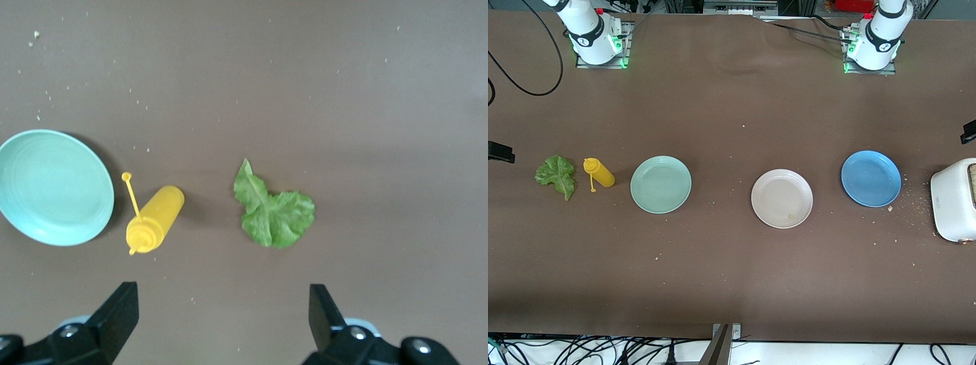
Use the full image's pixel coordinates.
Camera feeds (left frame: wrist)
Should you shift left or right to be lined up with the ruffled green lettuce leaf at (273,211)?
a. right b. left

a. right

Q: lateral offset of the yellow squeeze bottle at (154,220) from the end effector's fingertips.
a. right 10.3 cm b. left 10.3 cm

b. left 10.3 cm

